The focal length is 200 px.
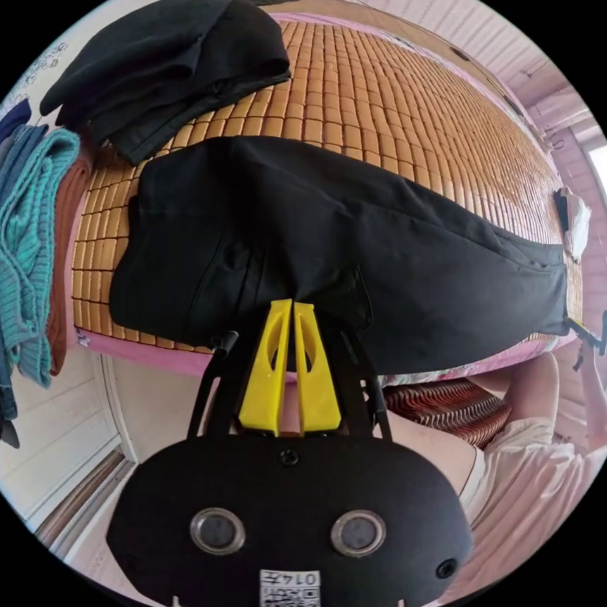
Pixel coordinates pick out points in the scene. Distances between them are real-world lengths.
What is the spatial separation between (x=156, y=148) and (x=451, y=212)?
1.246 feet

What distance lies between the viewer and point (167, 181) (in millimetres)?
153

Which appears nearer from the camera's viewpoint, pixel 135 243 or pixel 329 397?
pixel 329 397

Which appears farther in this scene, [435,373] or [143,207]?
[435,373]

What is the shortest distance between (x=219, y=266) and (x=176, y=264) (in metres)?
0.04

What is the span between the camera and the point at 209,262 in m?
0.16

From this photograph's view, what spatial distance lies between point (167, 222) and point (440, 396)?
2.020 ft

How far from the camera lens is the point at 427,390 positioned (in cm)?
42.1

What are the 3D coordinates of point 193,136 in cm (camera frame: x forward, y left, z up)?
(17.7, 14.3, 22.0)

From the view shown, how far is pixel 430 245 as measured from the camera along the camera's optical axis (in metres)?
0.19

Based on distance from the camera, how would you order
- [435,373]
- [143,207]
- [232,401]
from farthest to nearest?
[435,373] → [143,207] → [232,401]

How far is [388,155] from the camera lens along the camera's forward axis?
20.4 centimetres

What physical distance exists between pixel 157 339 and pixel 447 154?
504 millimetres

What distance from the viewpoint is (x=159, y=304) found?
0.515ft

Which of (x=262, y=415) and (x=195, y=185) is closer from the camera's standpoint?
(x=262, y=415)

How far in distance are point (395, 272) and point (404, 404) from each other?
361 millimetres

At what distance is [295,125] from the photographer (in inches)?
7.49

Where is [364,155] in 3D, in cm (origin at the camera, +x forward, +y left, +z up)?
(20.0, -7.8, 18.5)

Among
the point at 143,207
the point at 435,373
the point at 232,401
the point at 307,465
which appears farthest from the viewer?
the point at 435,373

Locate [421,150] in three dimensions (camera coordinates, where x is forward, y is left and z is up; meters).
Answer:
(0.211, -0.179, 0.227)

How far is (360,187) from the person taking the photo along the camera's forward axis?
17.2 centimetres

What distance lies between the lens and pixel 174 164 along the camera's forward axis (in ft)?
0.50

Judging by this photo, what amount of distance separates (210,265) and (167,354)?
123 mm
